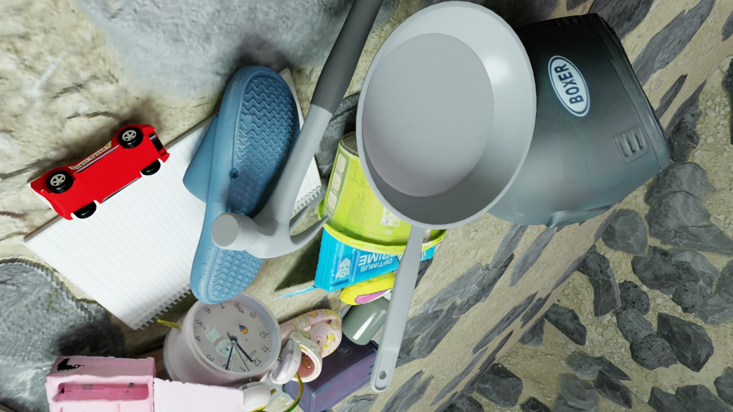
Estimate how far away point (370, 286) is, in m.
0.810
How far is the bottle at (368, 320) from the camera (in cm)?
90.4
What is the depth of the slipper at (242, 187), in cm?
45.4
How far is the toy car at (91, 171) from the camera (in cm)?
37.9
